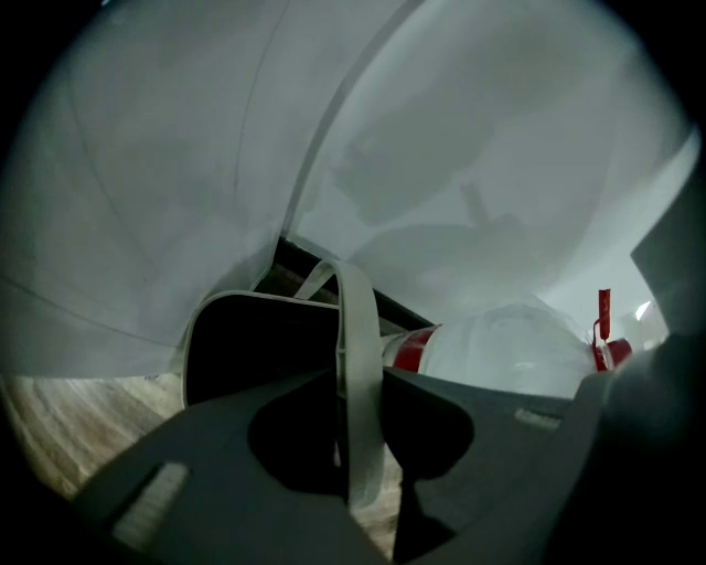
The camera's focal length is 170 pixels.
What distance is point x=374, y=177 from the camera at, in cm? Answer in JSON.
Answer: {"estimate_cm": 19.6}
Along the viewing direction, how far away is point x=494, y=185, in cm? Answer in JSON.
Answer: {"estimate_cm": 15.6}
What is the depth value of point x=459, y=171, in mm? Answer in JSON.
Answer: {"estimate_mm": 160}
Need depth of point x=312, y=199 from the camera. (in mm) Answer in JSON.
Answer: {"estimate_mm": 244}
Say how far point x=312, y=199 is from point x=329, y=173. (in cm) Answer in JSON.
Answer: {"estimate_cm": 5.4}
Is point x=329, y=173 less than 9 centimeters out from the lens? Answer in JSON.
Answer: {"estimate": false}
